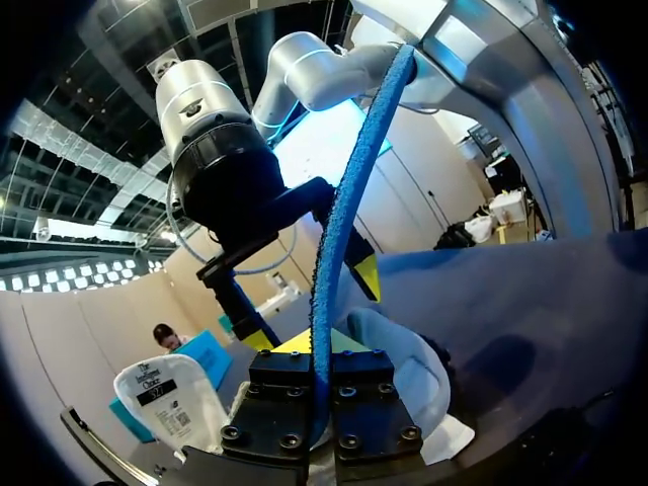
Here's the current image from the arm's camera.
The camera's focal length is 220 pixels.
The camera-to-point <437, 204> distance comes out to 2.19 m.
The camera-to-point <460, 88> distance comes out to 0.30 m.
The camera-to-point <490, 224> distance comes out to 1.69 m.
